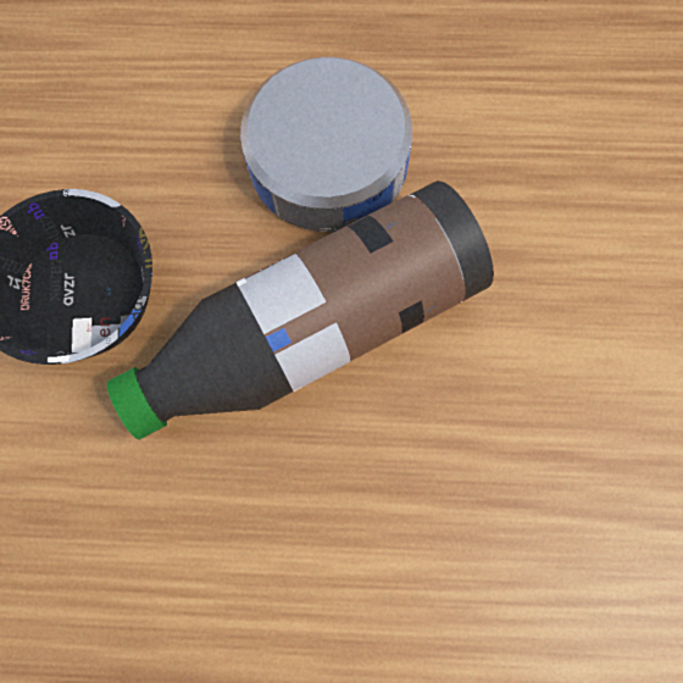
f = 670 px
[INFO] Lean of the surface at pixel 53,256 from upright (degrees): 90
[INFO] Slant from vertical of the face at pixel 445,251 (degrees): 66
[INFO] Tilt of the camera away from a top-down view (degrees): 15
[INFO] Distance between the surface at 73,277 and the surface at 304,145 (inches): 5
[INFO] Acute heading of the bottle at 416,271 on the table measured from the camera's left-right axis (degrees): 28
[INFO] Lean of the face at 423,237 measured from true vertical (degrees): 86
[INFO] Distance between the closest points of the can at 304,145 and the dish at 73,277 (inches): 2
